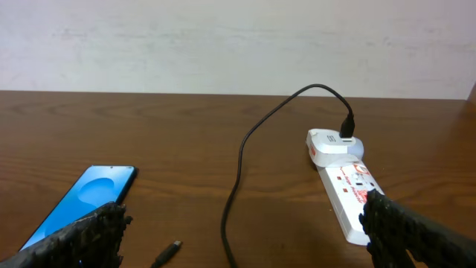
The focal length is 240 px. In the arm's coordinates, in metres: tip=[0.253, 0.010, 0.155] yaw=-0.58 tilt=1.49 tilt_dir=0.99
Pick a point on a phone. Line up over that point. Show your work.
Phone: at (101, 186)
Spot straight below the gripper: below the image
Gap right in the image ≈ -0.182 m
Gap up in the image ≈ 0.179 m
Image right, in the arm's axes = (cos(yaw), sin(yaw)) = (cos(-0.58), sin(-0.58)) = (0.836, -0.548)
Image up, in the arm's axes = (-sin(yaw), cos(yaw)) = (0.548, 0.836)
Move = gap right · image right + gap up · image up = -0.182 · (0.836, -0.548) + 0.179 · (0.548, 0.836) = (-0.054, 0.249) m
Goal = tip + move = (0.253, 0.010) + (-0.054, 0.249) = (0.199, 0.259) m
Distance to move = √((-0.054)² + 0.249²) = 0.255 m
Lined up before the move (within 0.02 m)? 0.255 ≥ 0.02, so no
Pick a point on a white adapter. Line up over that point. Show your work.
White adapter: at (336, 152)
Spot straight below the gripper: below the image
Gap right in the image ≈ 0.135 m
Gap up in the image ≈ 0.207 m
Image right, in the arm's axes = (cos(yaw), sin(yaw)) = (cos(-0.58), sin(-0.58)) = (0.836, -0.548)
Image up, in the arm's axes = (-sin(yaw), cos(yaw)) = (0.548, 0.836)
Move = gap right · image right + gap up · image up = 0.135 · (0.836, -0.548) + 0.207 · (0.548, 0.836) = (0.226, 0.099) m
Goal = tip + move = (0.253, 0.010) + (0.226, 0.099) = (0.479, 0.109) m
Distance to move = √(0.226² + 0.099²) = 0.247 m
Lined up before the move (within 0.02 m)? 0.247 ≥ 0.02, so no
